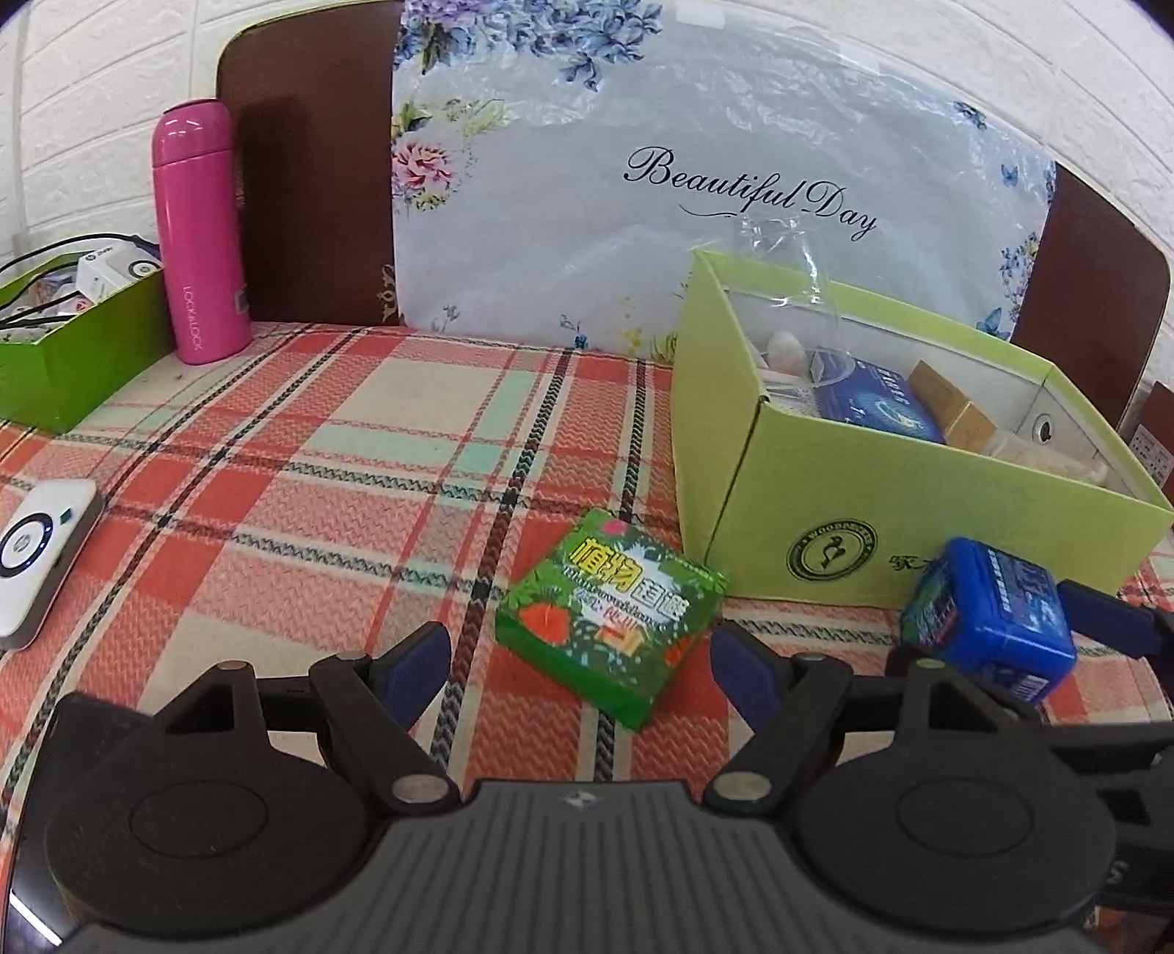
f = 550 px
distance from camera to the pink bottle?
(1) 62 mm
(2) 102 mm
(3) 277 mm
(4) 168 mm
(3)
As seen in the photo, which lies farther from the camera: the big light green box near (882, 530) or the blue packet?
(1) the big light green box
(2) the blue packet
(2)
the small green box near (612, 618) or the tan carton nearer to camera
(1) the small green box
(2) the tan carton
(1)
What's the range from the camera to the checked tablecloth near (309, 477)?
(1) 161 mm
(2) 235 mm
(2)
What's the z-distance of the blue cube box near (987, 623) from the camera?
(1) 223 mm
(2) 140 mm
(2)
